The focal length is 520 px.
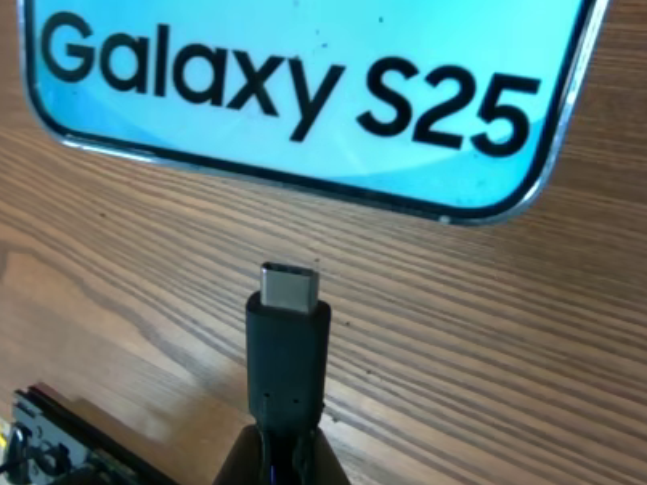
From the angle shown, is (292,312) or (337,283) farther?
(337,283)

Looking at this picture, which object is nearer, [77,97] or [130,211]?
[77,97]

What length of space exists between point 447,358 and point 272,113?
0.811 feet

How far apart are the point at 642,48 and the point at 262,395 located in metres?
0.244

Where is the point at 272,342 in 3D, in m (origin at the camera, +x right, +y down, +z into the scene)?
(-0.008, 0.016, 0.083)

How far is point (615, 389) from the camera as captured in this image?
0.250 meters

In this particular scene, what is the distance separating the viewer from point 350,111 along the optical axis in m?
0.062

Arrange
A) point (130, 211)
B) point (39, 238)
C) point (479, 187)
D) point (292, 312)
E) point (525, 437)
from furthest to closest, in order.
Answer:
point (39, 238), point (130, 211), point (525, 437), point (292, 312), point (479, 187)

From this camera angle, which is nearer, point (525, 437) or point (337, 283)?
point (525, 437)

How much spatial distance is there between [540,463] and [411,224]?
0.453 ft

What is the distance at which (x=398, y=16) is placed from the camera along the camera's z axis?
0.059 m

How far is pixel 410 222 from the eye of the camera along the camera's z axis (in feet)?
0.965

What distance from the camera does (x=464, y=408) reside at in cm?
28.3

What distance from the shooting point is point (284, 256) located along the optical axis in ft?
1.094

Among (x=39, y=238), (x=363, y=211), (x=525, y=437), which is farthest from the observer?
(x=39, y=238)

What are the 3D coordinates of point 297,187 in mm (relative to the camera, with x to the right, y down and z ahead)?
(-3, -7, 66)

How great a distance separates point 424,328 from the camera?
0.292m

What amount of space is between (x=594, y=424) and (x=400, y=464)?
0.106 m

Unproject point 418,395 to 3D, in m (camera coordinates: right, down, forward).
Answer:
(0.053, 0.086, 0.295)

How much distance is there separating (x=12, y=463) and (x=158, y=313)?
0.187 m

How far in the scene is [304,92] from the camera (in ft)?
0.206

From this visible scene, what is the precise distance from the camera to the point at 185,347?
1.239 feet

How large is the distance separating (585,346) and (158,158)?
24.5 cm
